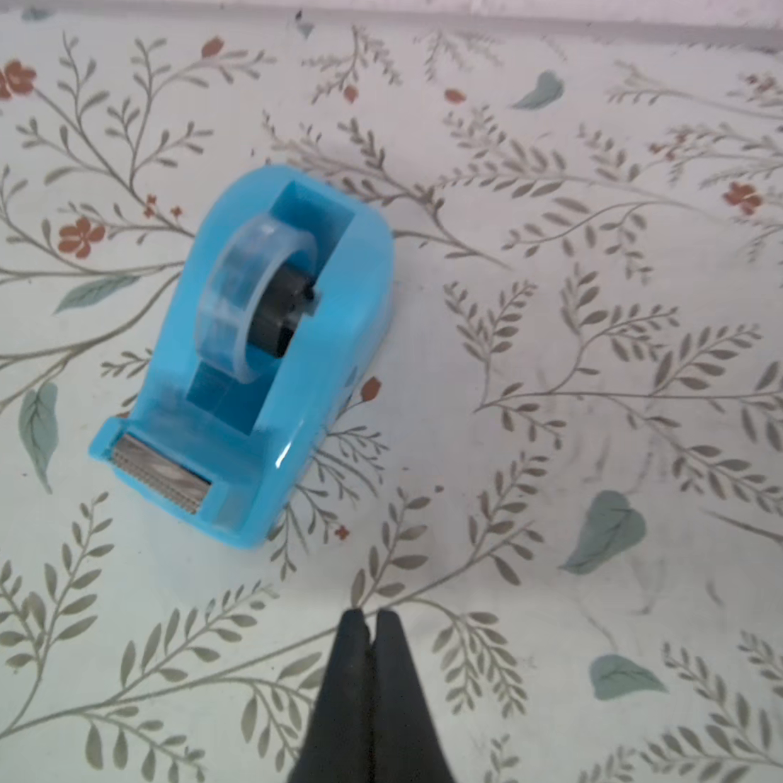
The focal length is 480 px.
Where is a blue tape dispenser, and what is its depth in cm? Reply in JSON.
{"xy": [279, 312], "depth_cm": 12.4}
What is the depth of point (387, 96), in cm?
19.9
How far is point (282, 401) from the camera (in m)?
0.130
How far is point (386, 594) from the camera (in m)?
0.147
